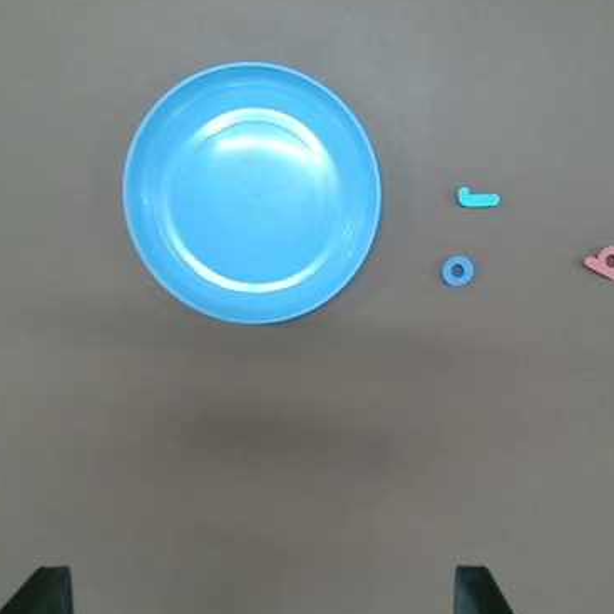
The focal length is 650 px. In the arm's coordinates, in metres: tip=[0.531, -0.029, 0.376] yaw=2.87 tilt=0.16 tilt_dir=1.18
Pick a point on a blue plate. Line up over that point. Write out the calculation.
Blue plate: pixel (251, 176)
Spot straight below the gripper: (301, 298)
Error right in the image ≈ -0.037 m
Error up in the image ≈ 0.097 m
Image right, in the arm's axes = (cos(yaw), sin(yaw)) = (cos(2.87), sin(2.87)) = (-0.963, 0.268)
Image up, in the arm's axes = (-sin(yaw), cos(yaw)) = (-0.268, -0.963)
Move = error right × image right + error up × image up = -0.037 × (-0.963, 0.268) + 0.097 × (-0.268, -0.963) = (0.010, -0.103) m
Target = tip + move = (0.531, -0.029) + (0.010, -0.103) = (0.541, -0.132) m
Length of the move = √(0.010² + (-0.103)²) = 0.103 m
Already lined up (within 0.02 m)? 0.103 ≥ 0.02, so no
